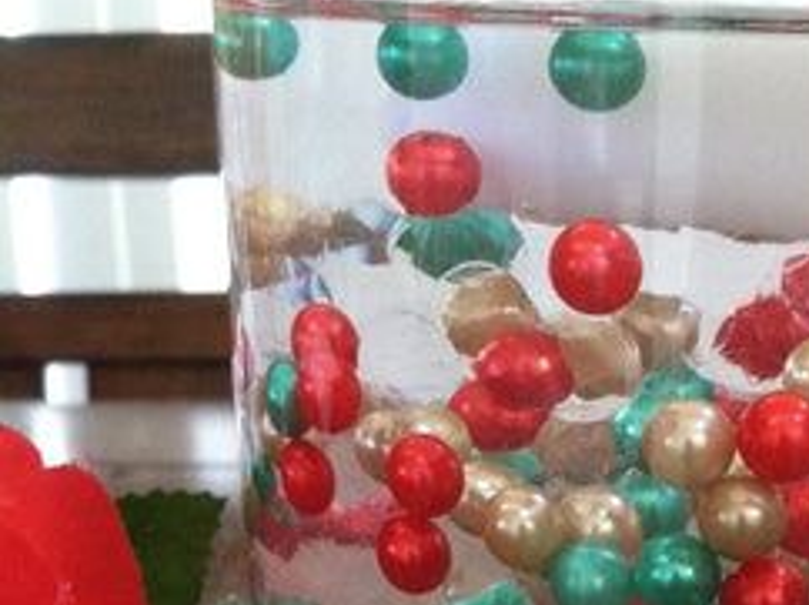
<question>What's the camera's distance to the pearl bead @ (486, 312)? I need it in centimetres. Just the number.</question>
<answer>33.0</answer>
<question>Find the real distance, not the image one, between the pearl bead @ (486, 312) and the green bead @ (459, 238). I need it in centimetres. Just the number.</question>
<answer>0.9</answer>
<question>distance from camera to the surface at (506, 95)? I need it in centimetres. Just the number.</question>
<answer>33.0</answer>
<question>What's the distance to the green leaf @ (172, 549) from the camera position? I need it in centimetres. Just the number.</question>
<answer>35.2</answer>
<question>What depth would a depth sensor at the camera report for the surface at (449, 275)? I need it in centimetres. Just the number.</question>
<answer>33.4</answer>
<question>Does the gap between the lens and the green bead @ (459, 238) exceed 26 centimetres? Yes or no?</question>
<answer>Yes.</answer>
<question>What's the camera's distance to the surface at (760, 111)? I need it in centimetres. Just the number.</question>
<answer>32.2</answer>
